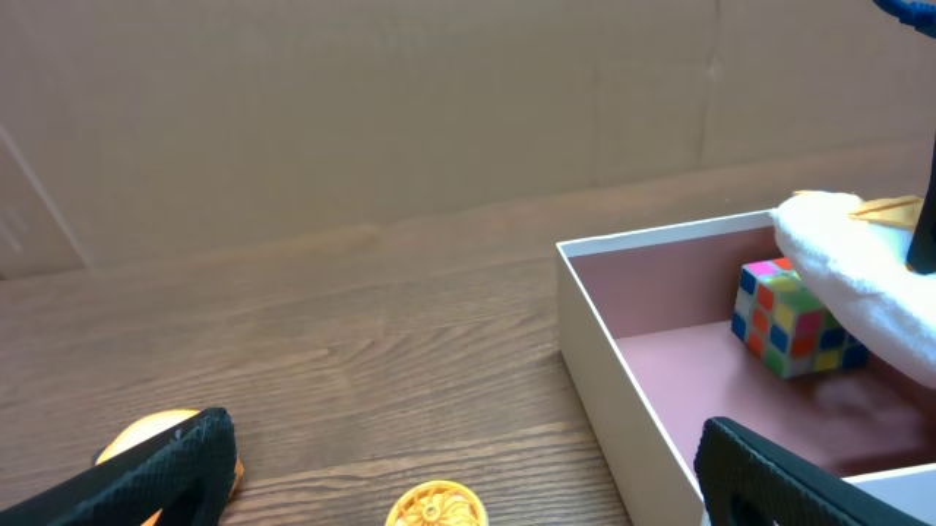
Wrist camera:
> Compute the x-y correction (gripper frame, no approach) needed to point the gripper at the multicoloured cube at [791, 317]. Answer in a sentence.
Move the gripper 197 mm to the right and 83 mm down.
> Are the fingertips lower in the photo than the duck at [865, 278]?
Yes.
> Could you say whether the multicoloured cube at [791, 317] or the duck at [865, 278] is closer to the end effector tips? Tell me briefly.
The duck.
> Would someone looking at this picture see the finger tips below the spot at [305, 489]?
No.
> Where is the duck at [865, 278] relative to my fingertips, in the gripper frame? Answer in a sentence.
Using the gripper's own axes, the move from the fingertips to the duck at [865, 278] is 172 mm to the right, 22 mm down and 110 mm forward.
